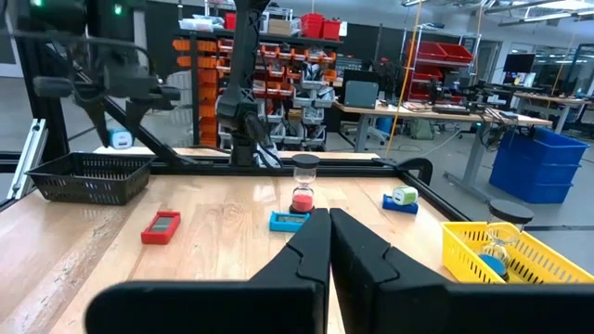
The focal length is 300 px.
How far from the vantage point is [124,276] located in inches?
13.60

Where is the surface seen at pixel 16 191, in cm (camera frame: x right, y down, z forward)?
(-46.9, 4.0, 49.4)

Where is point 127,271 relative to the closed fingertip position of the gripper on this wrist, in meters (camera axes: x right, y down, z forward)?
(-0.214, 0.105, 0.245)

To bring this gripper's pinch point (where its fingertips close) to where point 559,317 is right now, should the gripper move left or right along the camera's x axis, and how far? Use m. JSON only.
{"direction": "right", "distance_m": 0.020}

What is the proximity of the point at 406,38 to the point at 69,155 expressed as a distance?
4.457 metres

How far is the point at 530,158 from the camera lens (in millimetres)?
2497

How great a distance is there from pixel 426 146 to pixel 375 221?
11.187 feet

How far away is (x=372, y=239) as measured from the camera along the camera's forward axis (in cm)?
7.8

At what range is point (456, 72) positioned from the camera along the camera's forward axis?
3540 millimetres

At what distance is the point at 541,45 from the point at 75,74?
5.758 meters

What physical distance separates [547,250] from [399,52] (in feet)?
14.074

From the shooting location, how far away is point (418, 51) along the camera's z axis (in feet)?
11.470

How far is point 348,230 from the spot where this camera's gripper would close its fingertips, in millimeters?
25

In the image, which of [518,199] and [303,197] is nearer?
[303,197]

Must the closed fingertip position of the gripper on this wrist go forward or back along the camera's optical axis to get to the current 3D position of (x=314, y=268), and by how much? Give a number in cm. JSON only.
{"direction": "back", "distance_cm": 4.6}

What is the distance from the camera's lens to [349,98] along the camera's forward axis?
2124 millimetres

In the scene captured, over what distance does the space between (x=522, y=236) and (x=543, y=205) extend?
279.9 centimetres

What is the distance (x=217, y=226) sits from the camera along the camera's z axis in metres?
0.460

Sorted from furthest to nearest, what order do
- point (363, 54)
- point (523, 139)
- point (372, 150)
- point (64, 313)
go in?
point (363, 54) → point (372, 150) → point (523, 139) → point (64, 313)

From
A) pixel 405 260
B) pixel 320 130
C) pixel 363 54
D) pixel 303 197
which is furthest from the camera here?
pixel 363 54

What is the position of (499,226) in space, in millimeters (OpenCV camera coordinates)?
(253, 75, 375)

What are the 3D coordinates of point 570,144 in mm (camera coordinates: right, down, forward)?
(2221, -189, 2436)

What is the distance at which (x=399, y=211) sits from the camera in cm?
55.1

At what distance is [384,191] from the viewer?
63.4cm

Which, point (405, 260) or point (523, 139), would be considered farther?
point (523, 139)

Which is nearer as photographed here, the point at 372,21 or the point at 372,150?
the point at 372,150

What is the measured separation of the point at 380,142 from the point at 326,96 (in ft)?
5.260
